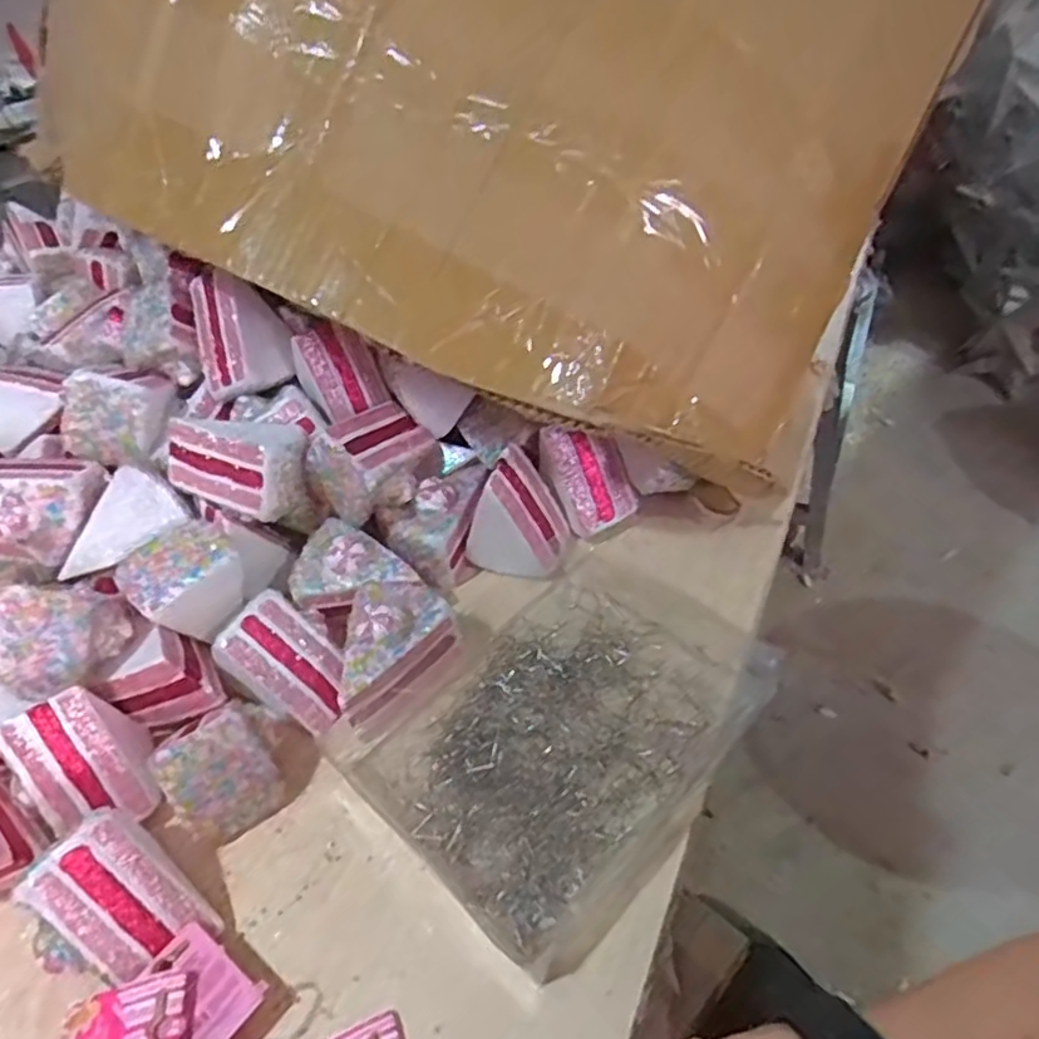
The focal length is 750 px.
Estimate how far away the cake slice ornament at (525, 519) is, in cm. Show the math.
Edge pixels: (517, 444), (517, 577)
Actual span ≈ 9.3 cm
Apparent span = 577 - 444 = 133 px
Depth = focal length · actual span / apparent span = 750 · 9.3 / 133 = 52.4 cm
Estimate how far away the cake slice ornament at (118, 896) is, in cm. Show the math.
Edge pixels: (106, 809), (217, 935)
Actual span ≈ 8.4 cm
Apparent span = √((217 - 106)² + (935 - 809)²) = 168 px
Depth = focal length · actual span / apparent span = 750 · 8.4 / 168 = 37.5 cm
